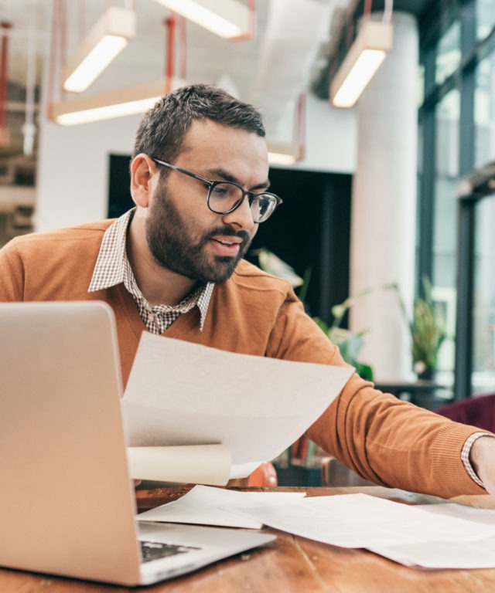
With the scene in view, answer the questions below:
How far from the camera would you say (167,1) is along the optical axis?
282cm

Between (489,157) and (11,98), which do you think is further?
(11,98)

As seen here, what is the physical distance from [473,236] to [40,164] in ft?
13.2

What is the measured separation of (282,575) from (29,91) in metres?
6.98

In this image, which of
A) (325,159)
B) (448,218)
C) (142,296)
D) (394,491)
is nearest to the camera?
(394,491)

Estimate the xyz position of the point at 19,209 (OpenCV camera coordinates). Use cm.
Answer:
(-226, -86, 688)

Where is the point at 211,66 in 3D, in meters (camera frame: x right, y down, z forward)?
(-0.34, -2.19, 6.58)

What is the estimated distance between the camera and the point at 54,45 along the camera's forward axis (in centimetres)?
611

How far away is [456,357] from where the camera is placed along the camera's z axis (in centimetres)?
473

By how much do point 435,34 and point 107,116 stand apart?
344cm

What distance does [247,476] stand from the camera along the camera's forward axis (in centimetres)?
119

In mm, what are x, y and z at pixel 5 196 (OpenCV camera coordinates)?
(-2413, -997, 6895)

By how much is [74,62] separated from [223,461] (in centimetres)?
329

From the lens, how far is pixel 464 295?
4.72 m

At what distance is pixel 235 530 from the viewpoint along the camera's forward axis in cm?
81

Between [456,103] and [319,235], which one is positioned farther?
[319,235]

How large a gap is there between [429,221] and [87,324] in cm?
620

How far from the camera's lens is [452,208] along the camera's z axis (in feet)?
19.2

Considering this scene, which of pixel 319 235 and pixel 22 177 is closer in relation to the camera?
pixel 22 177

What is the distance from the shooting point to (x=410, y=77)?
6074 mm

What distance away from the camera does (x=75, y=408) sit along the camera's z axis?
1.94 ft

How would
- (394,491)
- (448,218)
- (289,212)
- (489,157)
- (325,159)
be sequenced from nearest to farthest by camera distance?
(394,491) < (489,157) < (448,218) < (325,159) < (289,212)

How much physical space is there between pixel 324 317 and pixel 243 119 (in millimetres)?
6513
